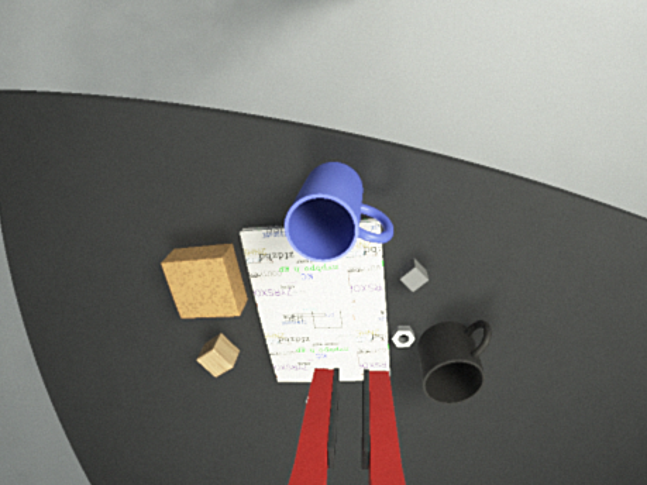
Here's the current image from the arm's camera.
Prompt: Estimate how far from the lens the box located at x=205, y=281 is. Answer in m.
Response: about 0.485 m

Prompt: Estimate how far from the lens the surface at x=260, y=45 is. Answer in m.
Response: about 1.109 m

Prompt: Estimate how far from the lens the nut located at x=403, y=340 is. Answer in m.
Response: about 0.530 m

